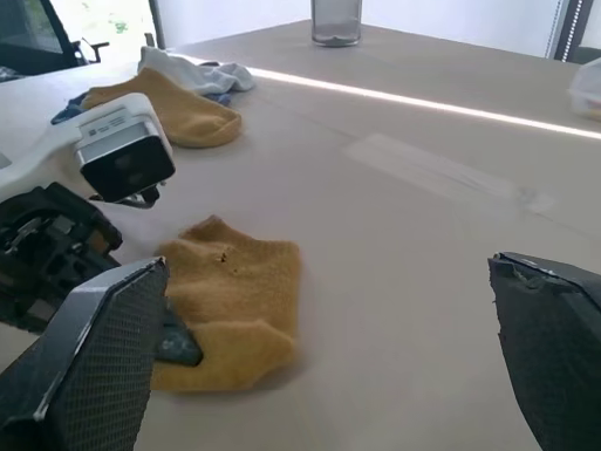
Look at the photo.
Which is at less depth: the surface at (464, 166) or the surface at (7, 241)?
surface at (7, 241)
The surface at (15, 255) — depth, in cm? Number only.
19.1
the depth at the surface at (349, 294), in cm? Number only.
26.1
